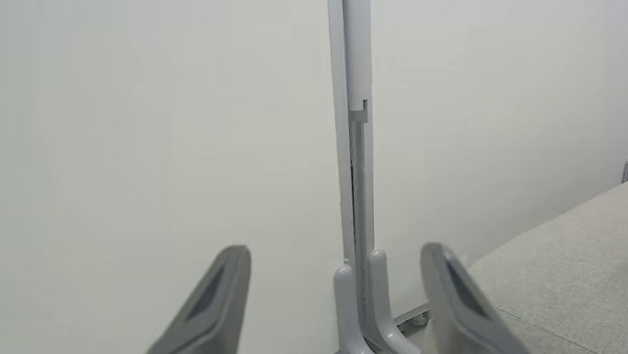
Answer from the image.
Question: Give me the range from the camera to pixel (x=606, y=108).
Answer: 47.3 inches

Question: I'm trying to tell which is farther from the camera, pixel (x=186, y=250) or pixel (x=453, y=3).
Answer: pixel (x=453, y=3)

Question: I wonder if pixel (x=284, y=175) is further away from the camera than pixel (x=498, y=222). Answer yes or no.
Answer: no

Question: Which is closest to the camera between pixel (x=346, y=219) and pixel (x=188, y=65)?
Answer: pixel (x=188, y=65)

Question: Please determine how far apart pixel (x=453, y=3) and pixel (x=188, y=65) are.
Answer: 18.8 inches

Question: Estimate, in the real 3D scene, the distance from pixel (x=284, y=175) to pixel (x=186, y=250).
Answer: 6.5 inches

